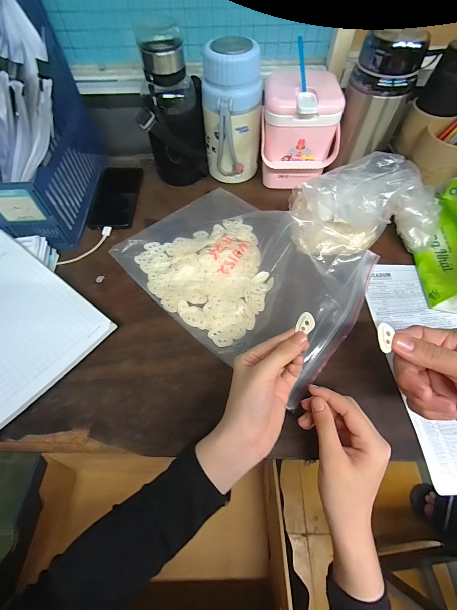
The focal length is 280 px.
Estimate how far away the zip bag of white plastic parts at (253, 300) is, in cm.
41.6
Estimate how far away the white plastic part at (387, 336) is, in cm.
24.5
